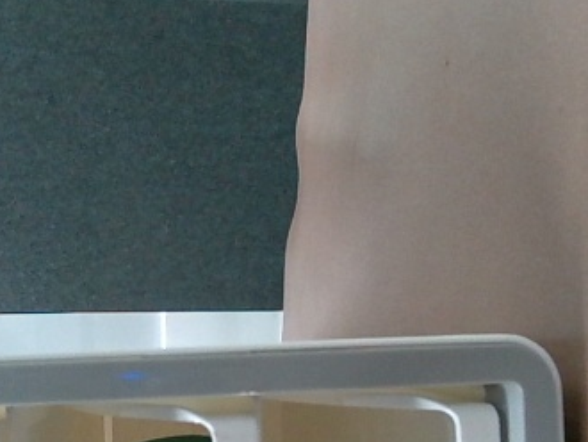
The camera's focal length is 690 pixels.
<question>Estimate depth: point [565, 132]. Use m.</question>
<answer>about 0.201 m</answer>
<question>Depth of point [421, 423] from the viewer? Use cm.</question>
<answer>about 19.9 cm</answer>
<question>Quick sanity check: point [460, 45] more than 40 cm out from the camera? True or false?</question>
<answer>false</answer>
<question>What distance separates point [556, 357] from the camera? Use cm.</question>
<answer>about 19.8 cm</answer>
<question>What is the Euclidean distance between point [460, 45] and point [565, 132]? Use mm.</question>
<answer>about 85 mm</answer>
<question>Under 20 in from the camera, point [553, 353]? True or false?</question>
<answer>true</answer>
